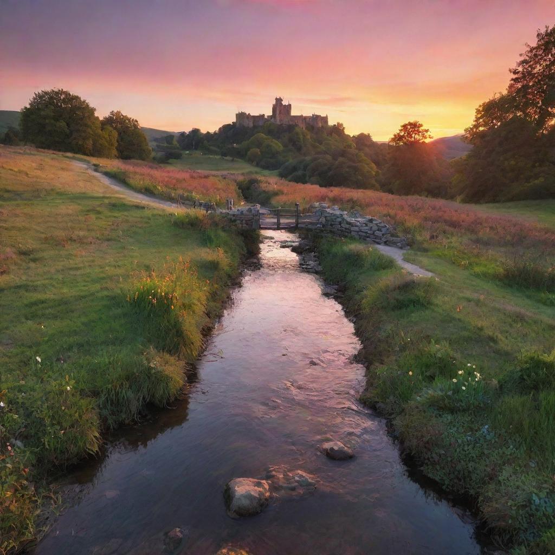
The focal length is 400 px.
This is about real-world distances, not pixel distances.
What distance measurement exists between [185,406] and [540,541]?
7.12 m

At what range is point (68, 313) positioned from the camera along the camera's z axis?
11.5 meters

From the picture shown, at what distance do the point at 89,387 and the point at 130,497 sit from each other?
8.90 ft

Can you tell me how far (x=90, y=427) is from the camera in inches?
309

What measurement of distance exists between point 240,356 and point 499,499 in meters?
7.30

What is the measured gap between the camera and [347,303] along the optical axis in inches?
651

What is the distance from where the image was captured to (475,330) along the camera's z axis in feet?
36.3

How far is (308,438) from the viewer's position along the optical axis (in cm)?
833

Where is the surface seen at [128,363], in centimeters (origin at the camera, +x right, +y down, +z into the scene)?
(-350, 202, 935)

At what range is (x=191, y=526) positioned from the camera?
20.6 feet

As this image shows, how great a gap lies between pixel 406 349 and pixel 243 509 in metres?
6.08

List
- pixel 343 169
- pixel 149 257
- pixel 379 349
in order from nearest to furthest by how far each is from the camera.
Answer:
pixel 379 349 → pixel 149 257 → pixel 343 169

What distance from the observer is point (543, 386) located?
25.9ft

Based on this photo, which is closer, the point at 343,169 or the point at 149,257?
the point at 149,257

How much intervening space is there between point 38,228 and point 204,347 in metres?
13.2

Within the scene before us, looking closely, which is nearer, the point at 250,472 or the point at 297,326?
the point at 250,472

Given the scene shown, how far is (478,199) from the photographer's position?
50.5m

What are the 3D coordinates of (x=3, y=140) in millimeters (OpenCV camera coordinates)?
(-52340, -26248, 76312)

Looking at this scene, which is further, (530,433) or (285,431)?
(285,431)

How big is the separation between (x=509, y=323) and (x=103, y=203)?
25.1m

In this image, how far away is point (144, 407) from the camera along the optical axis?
9.24 meters

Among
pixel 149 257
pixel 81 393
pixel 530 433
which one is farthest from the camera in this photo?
pixel 149 257

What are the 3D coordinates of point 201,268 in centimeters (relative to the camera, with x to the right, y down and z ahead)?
(-340, -43, 1797)
